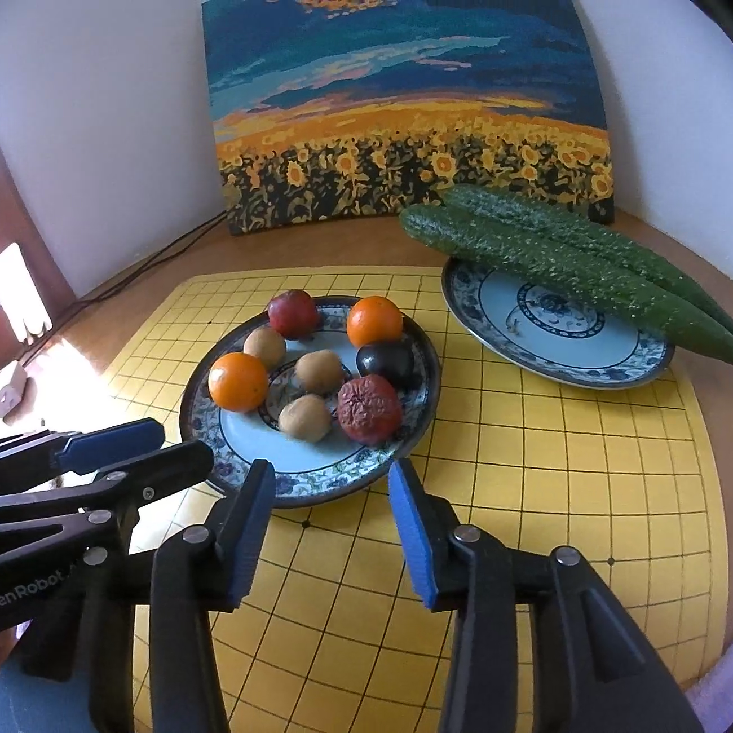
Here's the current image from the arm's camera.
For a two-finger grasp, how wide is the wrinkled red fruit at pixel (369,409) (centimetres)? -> 3 cm
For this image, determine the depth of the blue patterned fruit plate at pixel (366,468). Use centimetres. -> 15 cm
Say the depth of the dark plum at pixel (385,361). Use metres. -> 0.17 m
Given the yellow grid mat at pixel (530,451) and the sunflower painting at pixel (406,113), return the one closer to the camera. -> The yellow grid mat
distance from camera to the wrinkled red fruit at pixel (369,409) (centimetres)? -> 15 cm
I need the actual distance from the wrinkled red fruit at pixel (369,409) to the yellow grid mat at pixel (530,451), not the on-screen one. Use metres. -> 0.08 m
